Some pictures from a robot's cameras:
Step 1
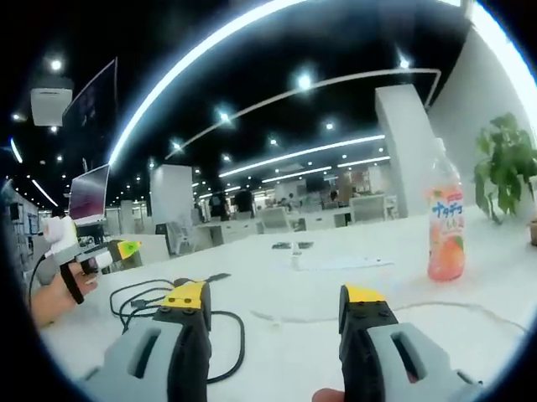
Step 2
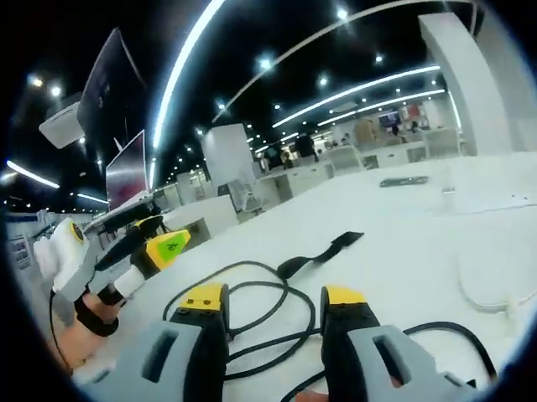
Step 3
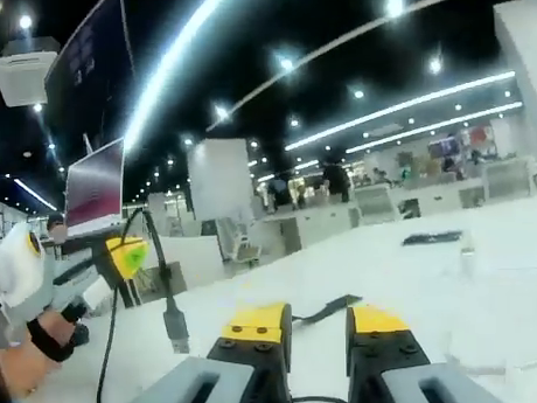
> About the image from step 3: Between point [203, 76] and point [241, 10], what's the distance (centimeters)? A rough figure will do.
122
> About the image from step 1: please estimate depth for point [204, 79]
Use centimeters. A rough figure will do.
200
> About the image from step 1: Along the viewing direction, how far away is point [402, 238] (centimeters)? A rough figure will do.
42
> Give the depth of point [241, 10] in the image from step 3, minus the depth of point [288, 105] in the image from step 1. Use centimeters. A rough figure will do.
-106
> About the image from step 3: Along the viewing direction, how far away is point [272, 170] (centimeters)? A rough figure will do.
510
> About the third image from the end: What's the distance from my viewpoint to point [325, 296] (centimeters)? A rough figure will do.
23
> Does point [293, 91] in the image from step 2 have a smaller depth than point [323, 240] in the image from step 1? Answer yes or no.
No.
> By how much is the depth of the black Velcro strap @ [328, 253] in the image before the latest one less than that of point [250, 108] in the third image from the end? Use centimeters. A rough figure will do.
242
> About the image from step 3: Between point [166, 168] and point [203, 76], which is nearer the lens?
point [203, 76]
